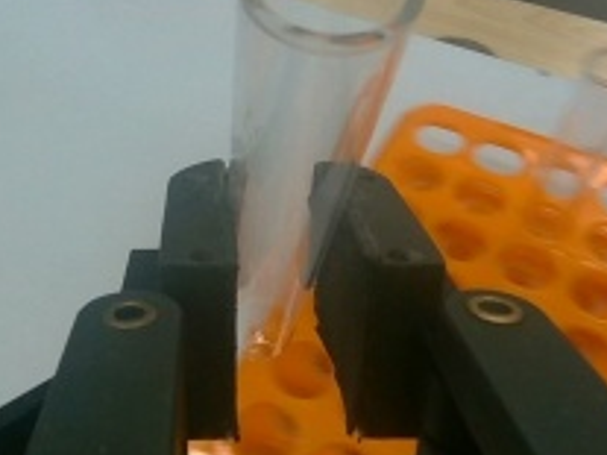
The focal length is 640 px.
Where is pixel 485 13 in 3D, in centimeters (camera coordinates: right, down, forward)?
(11.7, -14.0, 43.1)

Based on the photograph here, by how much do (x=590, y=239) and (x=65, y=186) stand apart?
8.51 inches

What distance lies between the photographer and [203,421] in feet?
0.27

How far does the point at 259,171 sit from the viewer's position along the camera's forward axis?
0.08m

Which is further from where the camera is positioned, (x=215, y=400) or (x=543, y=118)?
(x=543, y=118)

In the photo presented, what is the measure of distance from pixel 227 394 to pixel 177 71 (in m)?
0.29

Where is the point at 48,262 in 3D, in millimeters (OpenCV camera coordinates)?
(-108, 15, 258)

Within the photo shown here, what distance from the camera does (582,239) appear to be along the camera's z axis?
22.1cm

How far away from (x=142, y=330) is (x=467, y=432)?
3.9cm

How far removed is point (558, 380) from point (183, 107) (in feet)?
0.94

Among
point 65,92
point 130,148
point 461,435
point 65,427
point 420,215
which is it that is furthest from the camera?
point 65,92

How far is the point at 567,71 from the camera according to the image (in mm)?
392

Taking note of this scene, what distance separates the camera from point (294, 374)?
7.18 inches

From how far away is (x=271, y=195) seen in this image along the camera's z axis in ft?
0.26

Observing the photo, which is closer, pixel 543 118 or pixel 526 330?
pixel 526 330

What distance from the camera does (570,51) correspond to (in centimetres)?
40.7

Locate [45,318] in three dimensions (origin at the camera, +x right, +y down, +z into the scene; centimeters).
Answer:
(-10.2, 3.6, 24.1)

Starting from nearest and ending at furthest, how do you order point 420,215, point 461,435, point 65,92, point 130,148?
point 461,435 < point 420,215 < point 130,148 < point 65,92

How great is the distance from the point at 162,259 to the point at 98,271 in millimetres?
193

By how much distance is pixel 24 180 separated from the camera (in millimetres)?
287

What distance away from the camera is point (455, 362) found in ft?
0.24

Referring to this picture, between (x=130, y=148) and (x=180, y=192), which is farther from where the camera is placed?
(x=130, y=148)

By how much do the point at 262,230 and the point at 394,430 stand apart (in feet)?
0.10
